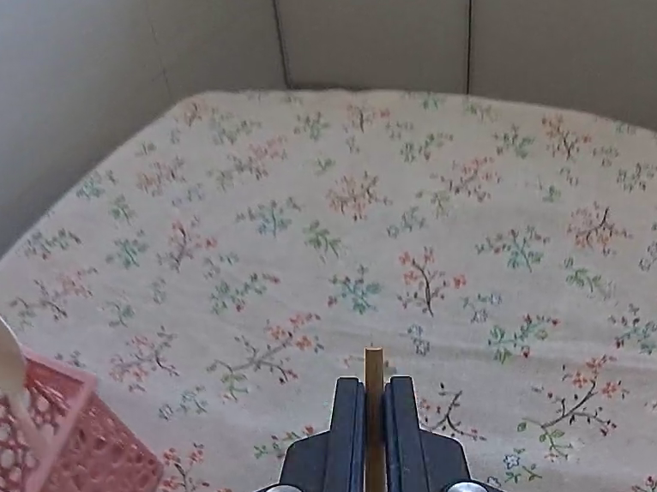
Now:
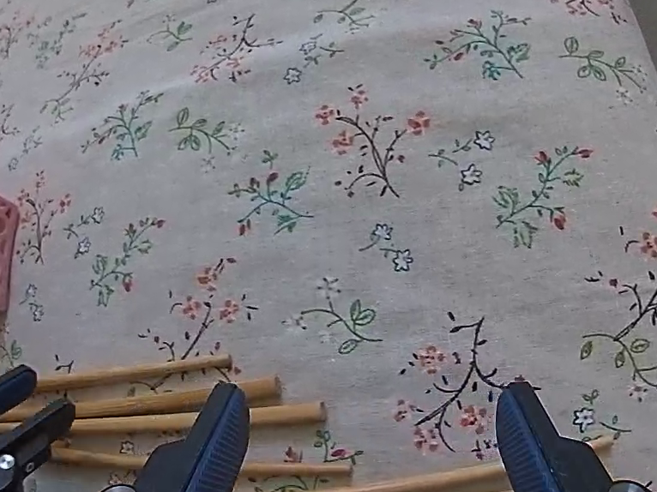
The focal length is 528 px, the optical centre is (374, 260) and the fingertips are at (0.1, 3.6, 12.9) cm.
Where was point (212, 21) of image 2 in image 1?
[417, 378]
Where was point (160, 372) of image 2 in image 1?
out of view
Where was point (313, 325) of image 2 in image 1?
out of view
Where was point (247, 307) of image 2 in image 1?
out of view
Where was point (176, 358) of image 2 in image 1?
out of view
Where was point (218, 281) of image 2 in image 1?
out of view
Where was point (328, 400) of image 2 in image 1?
out of view
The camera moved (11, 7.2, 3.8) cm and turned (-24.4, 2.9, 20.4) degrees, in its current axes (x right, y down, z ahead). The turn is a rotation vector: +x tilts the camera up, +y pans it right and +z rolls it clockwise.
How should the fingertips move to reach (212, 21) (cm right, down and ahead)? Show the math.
Same point in image 1: (417, 378)
Lens distortion: too large to triangulate
Estimated depth ≈ 28.9 cm
Right of the camera ≈ -10.0 cm
Down from the camera ≈ -14.6 cm
Offset = (right, down, depth) − fingertips = (-10.0, -14.6, 28.9) − (0.1, 3.6, 12.9) = (-10.1, -18.2, 16.0) cm
Is that point where the fingertips would close? no
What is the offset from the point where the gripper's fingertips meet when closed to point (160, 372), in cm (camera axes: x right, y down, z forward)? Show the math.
Same point in image 1: out of view, so can't triangulate
Estimated depth ≈ 22.6 cm
Right of the camera ≈ -9.9 cm
Down from the camera ≈ 5.2 cm
Offset = (right, down, depth) − fingertips = (-9.9, 5.2, 22.6) − (0.1, 3.6, 12.9) = (-10.0, 1.6, 9.7) cm
Is that point where the fingertips would close? no
